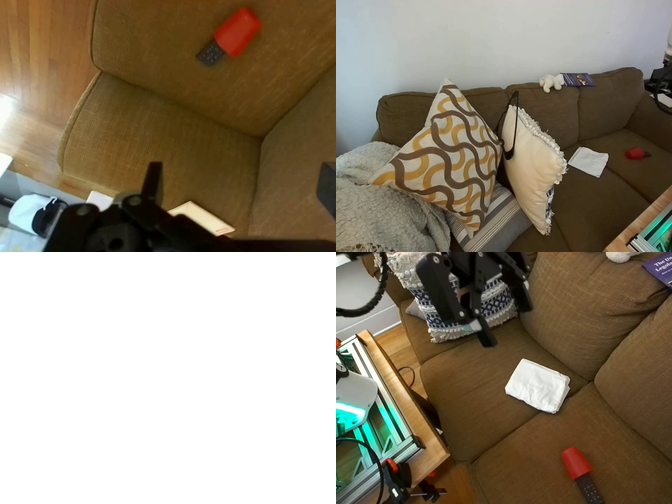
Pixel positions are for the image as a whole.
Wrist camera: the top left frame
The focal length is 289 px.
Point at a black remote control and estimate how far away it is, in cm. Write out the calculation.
Location: (211, 52)
Endpoints: (203, 47), (217, 62)
Size in the image = sqrt((217 - 203)**2 + (62 - 47)**2) = 21 px
Physical size ~ 5.1 cm
Distance = focal length * physical size / size in the image = 289 * 5.1 / 21 = 70.2 cm
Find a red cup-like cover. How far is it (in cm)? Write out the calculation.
Location: (237, 32)
Endpoints: (227, 19), (249, 41)
Size in the image = sqrt((249 - 227)**2 + (41 - 19)**2) = 31 px
Physical size ~ 6.7 cm
Distance = focal length * physical size / size in the image = 289 * 6.7 / 31 = 62.5 cm
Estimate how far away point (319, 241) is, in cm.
9.6
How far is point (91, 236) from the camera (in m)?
0.10
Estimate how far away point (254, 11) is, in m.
0.63
